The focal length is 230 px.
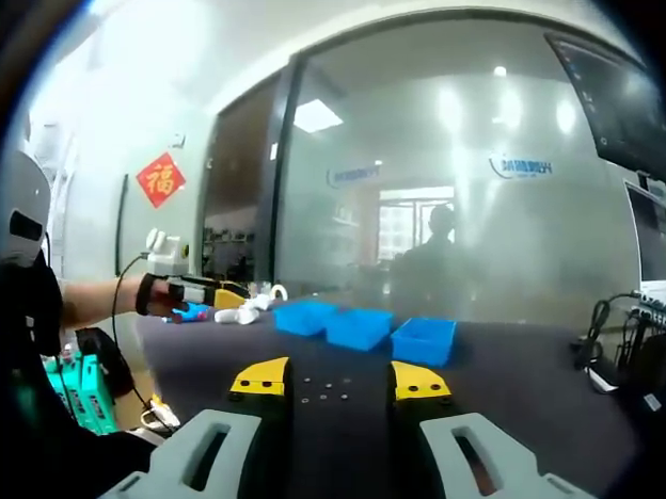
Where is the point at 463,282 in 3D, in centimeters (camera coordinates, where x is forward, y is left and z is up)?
(63.4, -41.6, -10.2)

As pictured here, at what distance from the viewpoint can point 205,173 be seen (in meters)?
1.61

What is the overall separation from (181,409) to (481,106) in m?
1.12

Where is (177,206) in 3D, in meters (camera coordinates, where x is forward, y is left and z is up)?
(1.453, 1.220, 0.347)

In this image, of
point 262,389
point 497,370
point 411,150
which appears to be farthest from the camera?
point 411,150

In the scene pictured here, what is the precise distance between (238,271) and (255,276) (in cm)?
36.2

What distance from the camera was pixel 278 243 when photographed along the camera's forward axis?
3.533 ft

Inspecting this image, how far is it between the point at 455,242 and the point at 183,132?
6.651 feet

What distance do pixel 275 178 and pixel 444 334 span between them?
0.98 metres

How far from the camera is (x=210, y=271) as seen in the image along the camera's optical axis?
1.58 meters

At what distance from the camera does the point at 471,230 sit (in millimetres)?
624

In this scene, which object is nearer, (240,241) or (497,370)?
(497,370)

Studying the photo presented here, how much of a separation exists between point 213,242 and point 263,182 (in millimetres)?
770

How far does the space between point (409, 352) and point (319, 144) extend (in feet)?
3.01

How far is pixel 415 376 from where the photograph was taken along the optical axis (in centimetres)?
8.2

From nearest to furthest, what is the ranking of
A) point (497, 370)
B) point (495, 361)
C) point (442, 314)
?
1. point (497, 370)
2. point (495, 361)
3. point (442, 314)

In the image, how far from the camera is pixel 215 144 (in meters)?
1.63

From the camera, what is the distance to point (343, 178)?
0.89m

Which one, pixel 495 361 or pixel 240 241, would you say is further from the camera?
pixel 240 241

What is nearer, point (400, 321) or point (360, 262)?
point (400, 321)

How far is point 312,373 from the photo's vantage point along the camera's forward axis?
345 mm

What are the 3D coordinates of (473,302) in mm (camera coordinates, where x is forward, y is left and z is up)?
(613, -448, -167)

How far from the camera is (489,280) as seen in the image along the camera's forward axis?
1.925 feet
